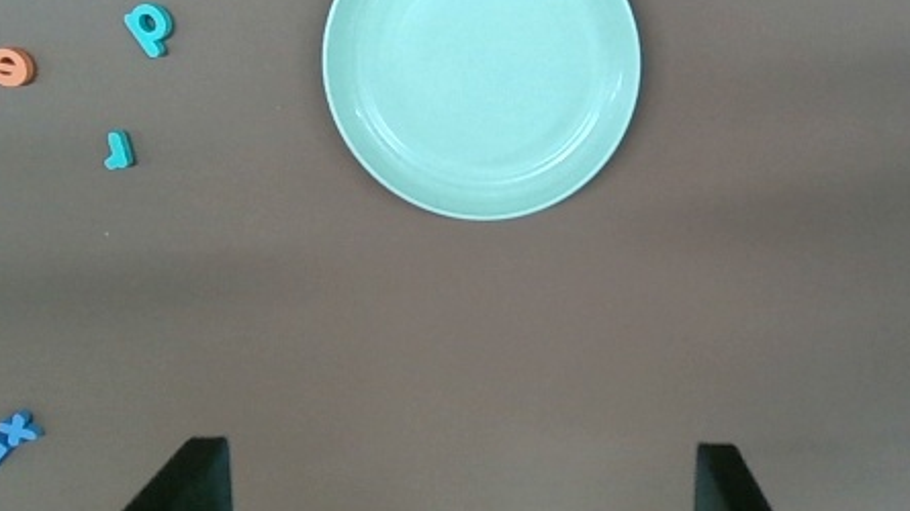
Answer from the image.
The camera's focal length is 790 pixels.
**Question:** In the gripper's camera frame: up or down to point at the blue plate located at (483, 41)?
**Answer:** Up

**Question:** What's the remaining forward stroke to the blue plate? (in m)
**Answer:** 0.360 meters

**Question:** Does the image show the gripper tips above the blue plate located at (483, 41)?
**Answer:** No

